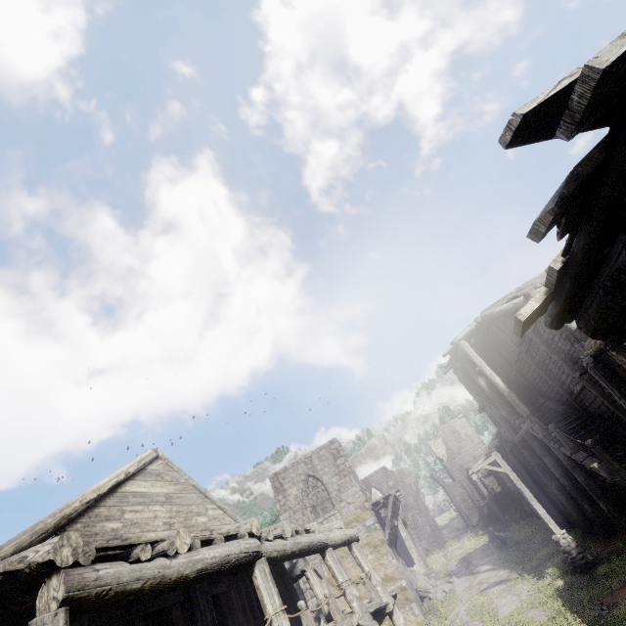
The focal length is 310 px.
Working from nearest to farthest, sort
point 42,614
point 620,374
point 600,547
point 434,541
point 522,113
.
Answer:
point 522,113
point 42,614
point 620,374
point 600,547
point 434,541

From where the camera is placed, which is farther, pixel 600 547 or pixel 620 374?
pixel 600 547

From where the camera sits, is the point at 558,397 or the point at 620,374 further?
the point at 558,397

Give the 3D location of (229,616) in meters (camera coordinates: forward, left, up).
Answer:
(8.42, 2.25, -8.17)

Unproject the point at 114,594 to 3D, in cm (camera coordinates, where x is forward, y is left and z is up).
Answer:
(479, 303, -430)

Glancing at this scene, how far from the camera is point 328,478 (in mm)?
23016

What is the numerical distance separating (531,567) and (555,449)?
690cm

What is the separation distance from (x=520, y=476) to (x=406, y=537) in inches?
774

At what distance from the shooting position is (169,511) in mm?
9398

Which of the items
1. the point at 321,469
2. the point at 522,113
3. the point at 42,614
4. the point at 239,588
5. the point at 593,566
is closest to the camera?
the point at 522,113

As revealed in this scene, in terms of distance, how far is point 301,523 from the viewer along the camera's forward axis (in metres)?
21.9

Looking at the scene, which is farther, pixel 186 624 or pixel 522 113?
pixel 186 624

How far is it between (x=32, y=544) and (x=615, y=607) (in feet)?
47.8

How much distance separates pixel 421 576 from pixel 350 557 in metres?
6.80

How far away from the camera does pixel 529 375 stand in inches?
698

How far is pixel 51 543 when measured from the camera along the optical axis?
463 centimetres

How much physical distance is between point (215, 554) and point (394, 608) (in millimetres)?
8510

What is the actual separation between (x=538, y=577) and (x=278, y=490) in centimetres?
1595

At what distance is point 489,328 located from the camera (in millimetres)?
19047

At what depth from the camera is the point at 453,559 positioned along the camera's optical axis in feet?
91.7

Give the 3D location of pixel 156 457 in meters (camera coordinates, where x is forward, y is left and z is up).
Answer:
(10.23, 5.10, -4.71)

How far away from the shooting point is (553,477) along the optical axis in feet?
57.1

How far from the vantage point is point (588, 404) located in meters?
14.1
